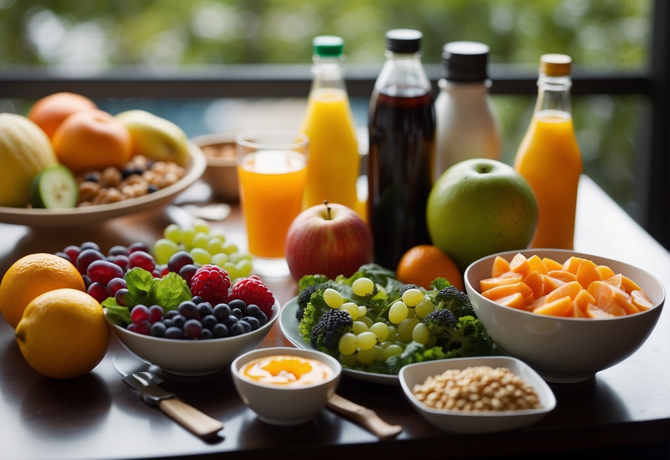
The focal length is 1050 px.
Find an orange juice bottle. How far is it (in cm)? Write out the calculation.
Position in the image: (553, 155)
Endpoints: (551, 54), (553, 246)
Size in the image = √((553 − 551)² + (246 − 54)²) = 192 px
Real size ≈ 19.5 cm
Depth = focal length × real size / size in the image = 1050 × 19.5 / 192 = 106.6 cm
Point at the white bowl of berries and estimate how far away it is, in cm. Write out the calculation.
Position in the image: (191, 318)
Endpoints: (107, 320), (278, 315)
Size in the image = √((278 − 107)² + (320 − 315)²) = 171 px
Real size ≈ 13.5 cm
Depth = focal length × real size / size in the image = 1050 × 13.5 / 171 = 82.9 cm
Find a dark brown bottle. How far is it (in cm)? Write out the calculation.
Position in the image: (400, 150)
Endpoints: (394, 268), (404, 29)
Size in the image = √((404 − 394)² + (268 − 29)²) = 239 px
Real size ≈ 24.1 cm
Depth = focal length × real size / size in the image = 1050 × 24.1 / 239 = 105.9 cm
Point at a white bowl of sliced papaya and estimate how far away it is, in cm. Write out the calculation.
Position in the image: (564, 309)
Endpoints: (468, 295), (657, 321)
Size in the image = √((657 − 468)² + (321 − 295)²) = 191 px
Real size ≈ 14.9 cm
Depth = focal length × real size / size in the image = 1050 × 14.9 / 191 = 81.9 cm
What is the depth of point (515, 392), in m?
0.76
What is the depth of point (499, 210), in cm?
100.1
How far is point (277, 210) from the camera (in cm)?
110.2
